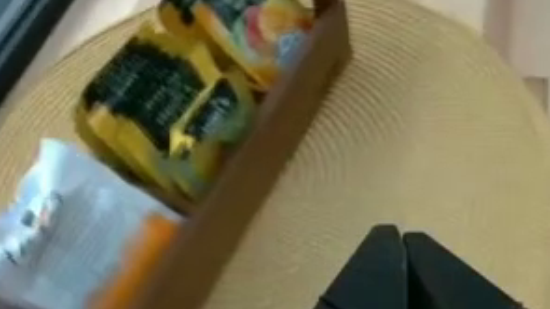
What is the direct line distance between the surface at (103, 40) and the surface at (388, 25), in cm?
20.3 cm.

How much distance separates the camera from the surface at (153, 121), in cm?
30.1 cm.

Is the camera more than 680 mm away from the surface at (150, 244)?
No.

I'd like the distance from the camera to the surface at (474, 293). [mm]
76 mm.

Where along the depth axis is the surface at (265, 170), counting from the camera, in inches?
13.2 in.

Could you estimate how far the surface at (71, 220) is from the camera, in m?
0.275 m.

